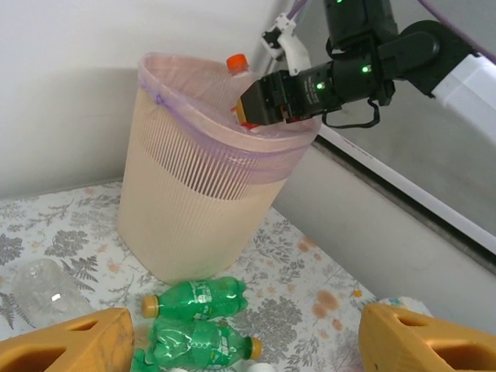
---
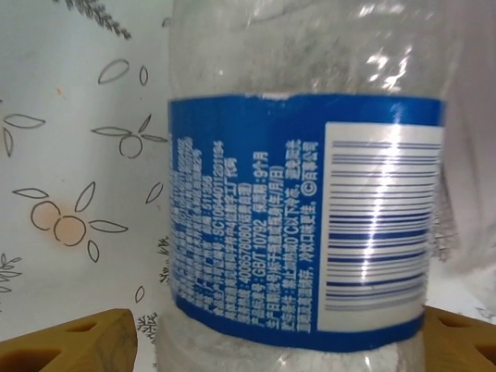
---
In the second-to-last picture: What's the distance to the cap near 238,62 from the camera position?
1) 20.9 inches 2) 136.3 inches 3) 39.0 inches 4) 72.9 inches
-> 1
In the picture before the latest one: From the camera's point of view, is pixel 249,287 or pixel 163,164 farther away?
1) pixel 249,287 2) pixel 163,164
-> 1
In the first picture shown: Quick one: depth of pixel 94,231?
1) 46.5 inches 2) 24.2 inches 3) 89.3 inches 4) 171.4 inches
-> 2
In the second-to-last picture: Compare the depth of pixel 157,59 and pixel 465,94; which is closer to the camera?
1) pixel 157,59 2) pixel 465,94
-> 2
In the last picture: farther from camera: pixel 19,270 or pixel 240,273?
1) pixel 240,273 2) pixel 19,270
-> 2
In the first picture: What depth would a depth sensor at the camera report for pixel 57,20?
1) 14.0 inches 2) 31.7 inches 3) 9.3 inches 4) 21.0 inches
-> 4
